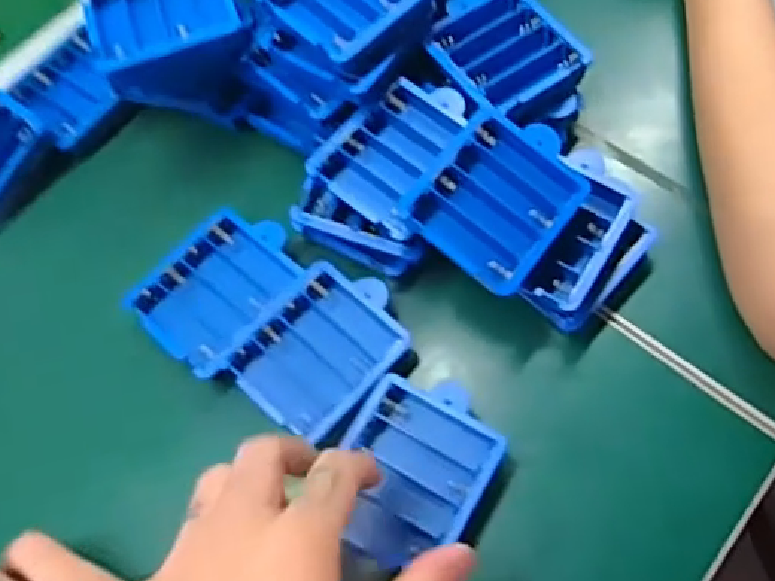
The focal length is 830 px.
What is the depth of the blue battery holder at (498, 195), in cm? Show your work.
Edge pixels: (538, 150), (454, 265)
Physical size ≈ 6.6 cm
Apparent size = √((538 - 454)² + (265 - 150)²) = 142 px
Depth = focal length × physical size / apparent size = 830 × 6.6 / 142 = 38.6 cm
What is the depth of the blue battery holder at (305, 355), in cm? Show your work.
Edge pixels: (383, 306), (272, 423)
Physical size ≈ 7.6 cm
Apparent size = √((383 - 272)² + (423 - 306)²) = 161 px
Depth = focal length × physical size / apparent size = 830 × 7.6 / 161 = 39.2 cm
